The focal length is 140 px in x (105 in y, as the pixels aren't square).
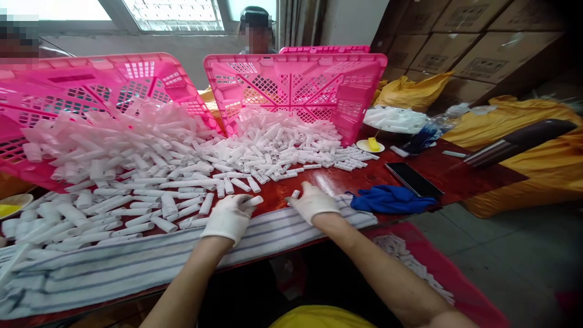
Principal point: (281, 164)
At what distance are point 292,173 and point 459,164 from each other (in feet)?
2.058

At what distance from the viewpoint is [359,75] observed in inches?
18.26

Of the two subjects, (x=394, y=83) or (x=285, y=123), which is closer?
(x=285, y=123)

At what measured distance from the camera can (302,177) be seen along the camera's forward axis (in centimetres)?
45.8

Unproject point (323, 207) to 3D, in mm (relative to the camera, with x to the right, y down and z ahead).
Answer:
(84, 115, 289)

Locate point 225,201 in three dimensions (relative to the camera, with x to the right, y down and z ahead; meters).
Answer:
(-0.118, 0.101, 0.299)

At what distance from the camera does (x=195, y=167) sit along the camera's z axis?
453 millimetres

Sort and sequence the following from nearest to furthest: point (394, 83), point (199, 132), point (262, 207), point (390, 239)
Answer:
point (262, 207) → point (199, 132) → point (390, 239) → point (394, 83)

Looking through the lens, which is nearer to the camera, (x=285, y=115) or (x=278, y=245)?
(x=278, y=245)

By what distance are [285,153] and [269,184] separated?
5.95 inches

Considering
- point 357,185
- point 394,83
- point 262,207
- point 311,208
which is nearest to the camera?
point 311,208

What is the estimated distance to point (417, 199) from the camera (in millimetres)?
390

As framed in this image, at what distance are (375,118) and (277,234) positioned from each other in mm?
660

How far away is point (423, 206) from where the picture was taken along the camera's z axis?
1.227ft

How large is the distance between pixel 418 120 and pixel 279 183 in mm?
649

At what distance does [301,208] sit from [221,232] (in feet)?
0.536

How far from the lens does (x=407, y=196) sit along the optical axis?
1.258 feet

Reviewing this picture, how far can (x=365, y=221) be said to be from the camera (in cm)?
32.6

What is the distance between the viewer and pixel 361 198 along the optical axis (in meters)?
0.373

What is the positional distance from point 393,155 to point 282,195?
0.479 m

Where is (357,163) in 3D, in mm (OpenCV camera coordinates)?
(262, -8, 500)

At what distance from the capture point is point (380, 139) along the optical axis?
0.602 meters

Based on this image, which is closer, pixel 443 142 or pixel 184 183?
pixel 184 183
